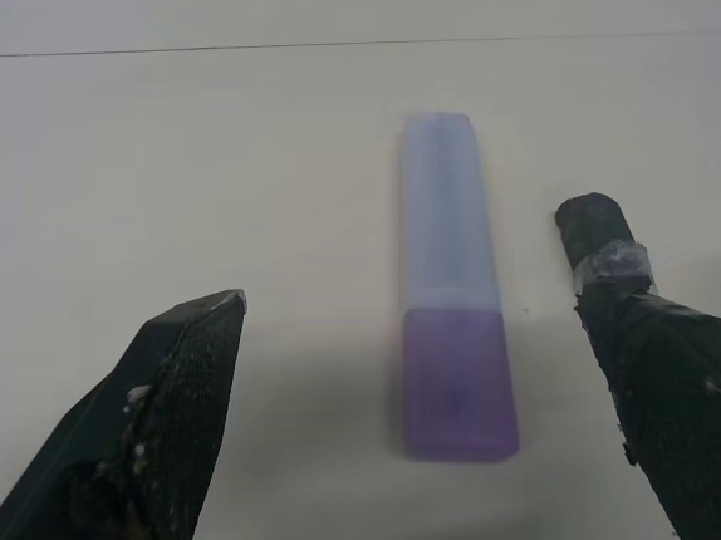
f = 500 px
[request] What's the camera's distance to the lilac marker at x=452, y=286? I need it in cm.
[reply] 14.1 cm
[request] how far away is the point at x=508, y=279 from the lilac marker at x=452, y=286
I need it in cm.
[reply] 2.5 cm
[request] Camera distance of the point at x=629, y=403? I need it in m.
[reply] 0.083 m
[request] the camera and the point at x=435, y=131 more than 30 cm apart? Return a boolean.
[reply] false
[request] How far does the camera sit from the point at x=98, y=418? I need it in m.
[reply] 0.062 m
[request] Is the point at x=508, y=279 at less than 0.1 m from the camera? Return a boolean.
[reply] false
